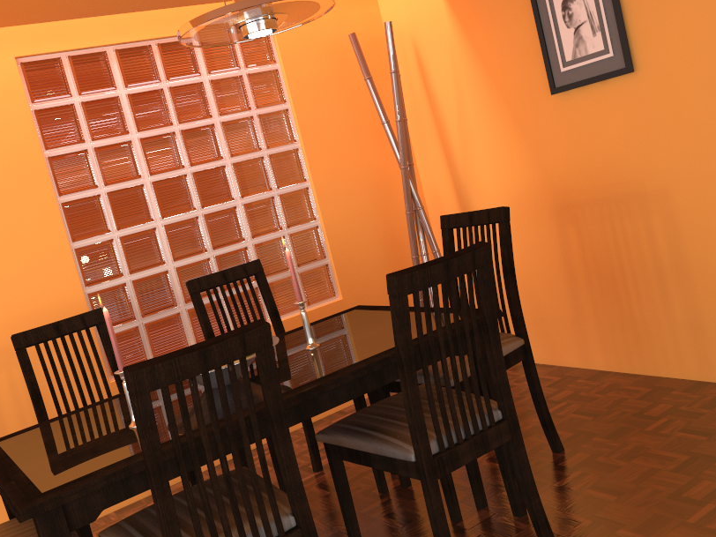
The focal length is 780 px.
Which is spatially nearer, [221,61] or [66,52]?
[66,52]

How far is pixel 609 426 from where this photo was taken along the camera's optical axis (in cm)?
262

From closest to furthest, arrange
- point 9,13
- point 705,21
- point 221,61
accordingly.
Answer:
point 9,13 → point 705,21 → point 221,61

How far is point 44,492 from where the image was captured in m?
1.49

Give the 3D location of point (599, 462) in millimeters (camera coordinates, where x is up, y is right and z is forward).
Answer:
(-580, 720, 2376)

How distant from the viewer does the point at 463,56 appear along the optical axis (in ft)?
10.9

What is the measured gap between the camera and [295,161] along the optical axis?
3414 millimetres

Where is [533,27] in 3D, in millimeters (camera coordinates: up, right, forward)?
(910, 660, 2973)

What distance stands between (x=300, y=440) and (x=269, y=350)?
1.84 metres

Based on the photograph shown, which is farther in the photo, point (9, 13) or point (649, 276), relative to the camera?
point (649, 276)

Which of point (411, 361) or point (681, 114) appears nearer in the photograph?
point (411, 361)

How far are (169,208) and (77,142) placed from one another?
43cm

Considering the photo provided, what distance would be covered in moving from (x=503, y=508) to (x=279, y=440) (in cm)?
98

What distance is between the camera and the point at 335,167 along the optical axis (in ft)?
11.5

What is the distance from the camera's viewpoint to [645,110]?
269 cm

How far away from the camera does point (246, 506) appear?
1.48 m

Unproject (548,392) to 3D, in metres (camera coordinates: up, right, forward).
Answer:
(-0.48, 0.74, 3.07)

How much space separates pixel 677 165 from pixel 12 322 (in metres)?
2.36

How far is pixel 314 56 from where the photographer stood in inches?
136

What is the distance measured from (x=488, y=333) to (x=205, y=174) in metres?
1.74

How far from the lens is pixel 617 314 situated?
9.95 feet

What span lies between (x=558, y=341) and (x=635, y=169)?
858 mm

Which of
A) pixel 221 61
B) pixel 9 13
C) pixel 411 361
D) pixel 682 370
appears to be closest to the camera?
pixel 411 361
